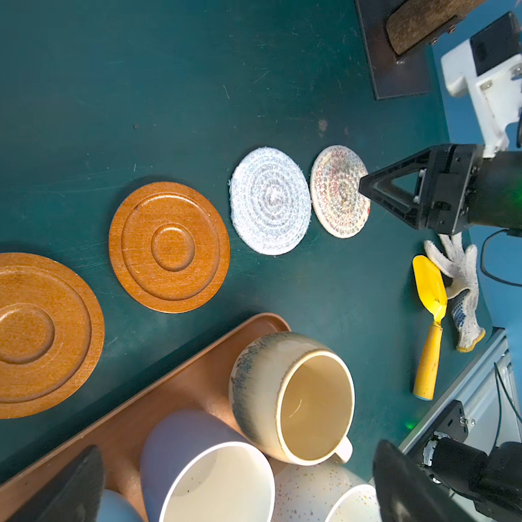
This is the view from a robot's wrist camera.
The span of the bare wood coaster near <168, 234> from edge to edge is 0.11 meters.
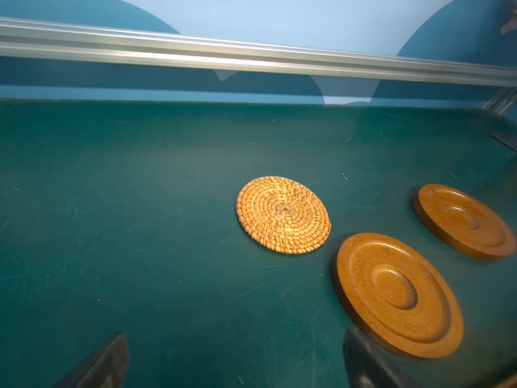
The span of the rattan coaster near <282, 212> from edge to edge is 0.10 meters.
